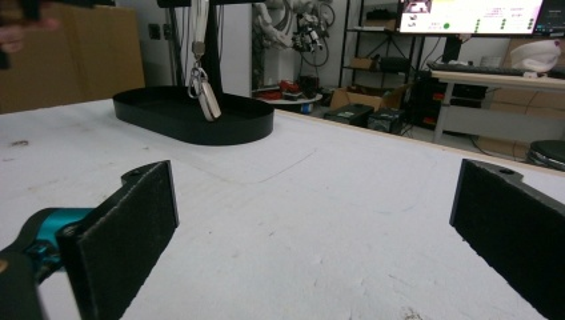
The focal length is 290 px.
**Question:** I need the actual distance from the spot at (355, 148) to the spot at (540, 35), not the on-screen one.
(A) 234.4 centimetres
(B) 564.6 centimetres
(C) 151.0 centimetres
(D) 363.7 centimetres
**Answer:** C

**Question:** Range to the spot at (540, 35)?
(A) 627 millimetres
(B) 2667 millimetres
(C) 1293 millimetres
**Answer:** C

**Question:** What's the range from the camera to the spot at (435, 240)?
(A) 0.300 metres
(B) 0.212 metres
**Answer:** B

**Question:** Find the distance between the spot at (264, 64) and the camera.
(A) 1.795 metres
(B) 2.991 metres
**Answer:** B

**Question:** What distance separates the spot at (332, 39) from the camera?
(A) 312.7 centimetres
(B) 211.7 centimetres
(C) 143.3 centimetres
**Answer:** A

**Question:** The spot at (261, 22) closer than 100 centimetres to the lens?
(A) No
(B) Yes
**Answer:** A

